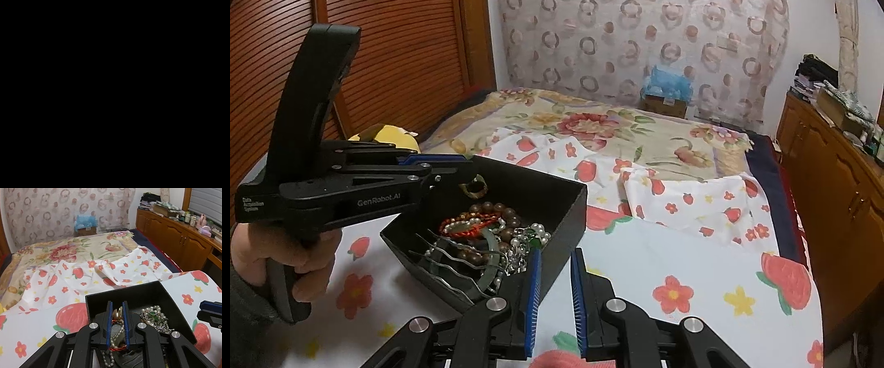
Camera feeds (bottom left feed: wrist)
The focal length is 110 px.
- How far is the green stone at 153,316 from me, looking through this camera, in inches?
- roughly 6.4 in
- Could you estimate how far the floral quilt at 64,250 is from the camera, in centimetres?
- roughly 93.3 cm
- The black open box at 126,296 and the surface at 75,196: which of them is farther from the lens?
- the surface at 75,196
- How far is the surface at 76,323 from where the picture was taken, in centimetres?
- roughly 18.1 cm
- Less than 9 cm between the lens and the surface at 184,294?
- no
